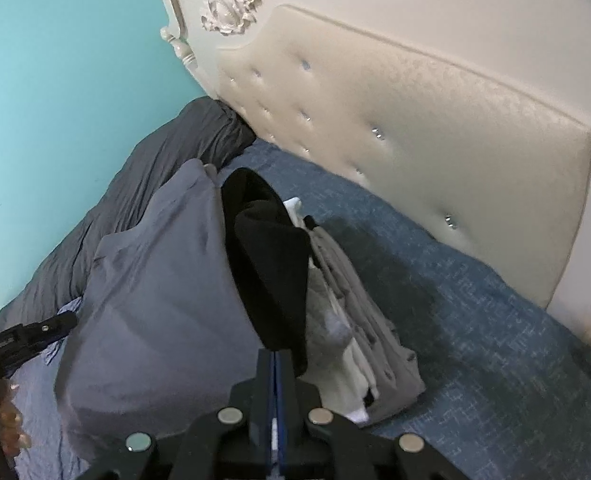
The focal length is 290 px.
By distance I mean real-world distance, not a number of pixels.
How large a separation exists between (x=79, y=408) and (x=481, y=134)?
39.0cm

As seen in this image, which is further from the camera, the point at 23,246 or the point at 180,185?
the point at 23,246

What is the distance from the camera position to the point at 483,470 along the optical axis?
16.1cm

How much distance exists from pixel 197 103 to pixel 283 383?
39.60 inches

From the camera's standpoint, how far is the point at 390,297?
0.34 meters

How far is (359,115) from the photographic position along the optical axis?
34.9cm

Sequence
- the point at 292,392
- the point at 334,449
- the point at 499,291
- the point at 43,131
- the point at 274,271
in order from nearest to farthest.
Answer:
the point at 334,449 → the point at 292,392 → the point at 274,271 → the point at 499,291 → the point at 43,131

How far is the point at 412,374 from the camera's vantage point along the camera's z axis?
21.8 cm

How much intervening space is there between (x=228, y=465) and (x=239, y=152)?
918mm

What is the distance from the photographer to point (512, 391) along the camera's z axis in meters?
0.20

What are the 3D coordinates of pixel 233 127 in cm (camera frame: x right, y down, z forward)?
(-18.2, -35.2, 85.3)

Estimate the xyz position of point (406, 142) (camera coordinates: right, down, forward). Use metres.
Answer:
(0.124, -0.113, 0.302)

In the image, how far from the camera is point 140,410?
0.14 metres

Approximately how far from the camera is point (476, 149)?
0.699 ft

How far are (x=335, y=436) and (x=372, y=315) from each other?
0.22 metres

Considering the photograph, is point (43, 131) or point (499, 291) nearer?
point (499, 291)

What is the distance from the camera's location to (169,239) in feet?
0.72

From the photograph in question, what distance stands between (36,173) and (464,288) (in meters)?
1.50

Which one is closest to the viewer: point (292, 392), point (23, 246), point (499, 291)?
point (292, 392)

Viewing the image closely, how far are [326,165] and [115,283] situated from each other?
0.46 metres

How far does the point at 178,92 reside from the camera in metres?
1.06

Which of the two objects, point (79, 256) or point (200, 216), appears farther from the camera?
point (79, 256)

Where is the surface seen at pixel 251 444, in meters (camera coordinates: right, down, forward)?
(-0.011, 0.056, 0.067)
